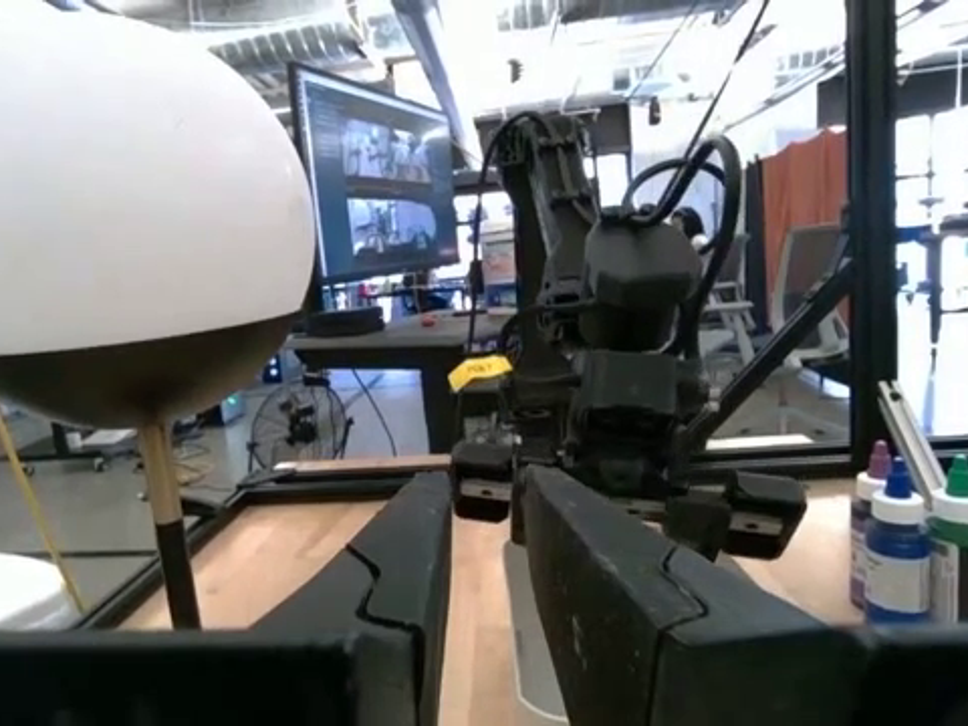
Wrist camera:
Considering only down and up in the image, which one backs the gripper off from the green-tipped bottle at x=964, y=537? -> Up
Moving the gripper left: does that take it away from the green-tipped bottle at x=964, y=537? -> Yes
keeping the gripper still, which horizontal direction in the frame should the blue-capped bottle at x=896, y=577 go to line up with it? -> Left
